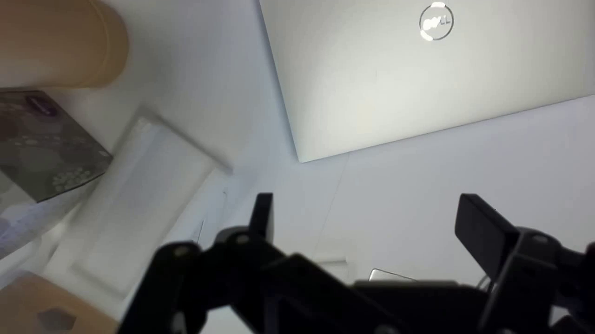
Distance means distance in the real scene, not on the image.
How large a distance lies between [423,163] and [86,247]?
0.404 metres

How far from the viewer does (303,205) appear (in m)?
0.404

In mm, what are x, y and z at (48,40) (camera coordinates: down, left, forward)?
(-92, 179, 244)

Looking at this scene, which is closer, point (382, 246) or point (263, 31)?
point (263, 31)

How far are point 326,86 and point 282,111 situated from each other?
5.5 cm

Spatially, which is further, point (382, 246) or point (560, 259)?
point (382, 246)

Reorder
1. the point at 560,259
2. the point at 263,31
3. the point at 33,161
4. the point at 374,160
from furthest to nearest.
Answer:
1. the point at 374,160
2. the point at 263,31
3. the point at 33,161
4. the point at 560,259

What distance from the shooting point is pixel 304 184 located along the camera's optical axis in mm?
399

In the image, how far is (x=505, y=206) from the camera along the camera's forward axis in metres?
0.415

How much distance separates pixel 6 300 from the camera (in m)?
0.372

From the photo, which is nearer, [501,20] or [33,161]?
[33,161]

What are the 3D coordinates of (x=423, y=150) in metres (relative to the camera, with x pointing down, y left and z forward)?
(-0.020, -0.144, 0.395)

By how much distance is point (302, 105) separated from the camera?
14.78 inches

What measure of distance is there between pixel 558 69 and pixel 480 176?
0.141 meters

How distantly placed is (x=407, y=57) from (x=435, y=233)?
8.38 inches

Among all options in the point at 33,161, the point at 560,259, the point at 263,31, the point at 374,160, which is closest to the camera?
the point at 560,259

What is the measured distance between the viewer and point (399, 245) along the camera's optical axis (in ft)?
1.380

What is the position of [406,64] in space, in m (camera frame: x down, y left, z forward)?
(-0.113, -0.115, 0.368)

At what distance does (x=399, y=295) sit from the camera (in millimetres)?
91

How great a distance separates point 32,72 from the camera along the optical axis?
0.800 feet

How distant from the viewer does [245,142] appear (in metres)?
0.386

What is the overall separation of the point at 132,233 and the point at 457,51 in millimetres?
414

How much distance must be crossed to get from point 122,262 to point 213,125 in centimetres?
19.4
